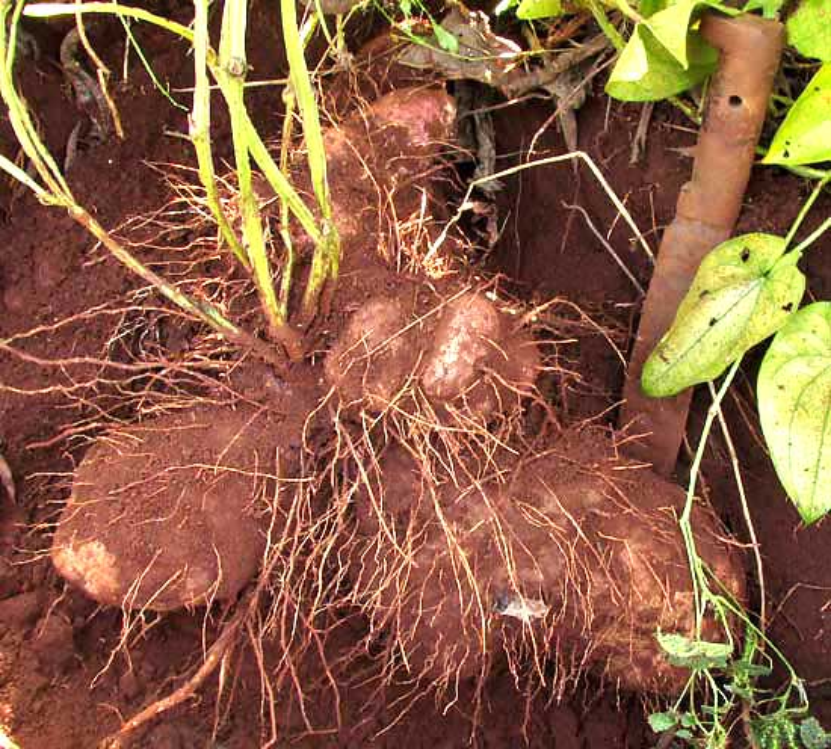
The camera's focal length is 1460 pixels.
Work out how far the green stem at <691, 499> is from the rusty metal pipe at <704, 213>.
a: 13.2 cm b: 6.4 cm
a
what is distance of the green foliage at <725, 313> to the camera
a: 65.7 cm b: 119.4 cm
a
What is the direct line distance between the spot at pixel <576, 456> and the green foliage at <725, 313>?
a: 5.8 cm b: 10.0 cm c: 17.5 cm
b
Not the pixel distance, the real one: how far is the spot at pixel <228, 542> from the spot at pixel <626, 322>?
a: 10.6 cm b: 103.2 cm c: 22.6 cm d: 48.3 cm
c
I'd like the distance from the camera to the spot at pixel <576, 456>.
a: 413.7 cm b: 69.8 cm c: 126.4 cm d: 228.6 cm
b
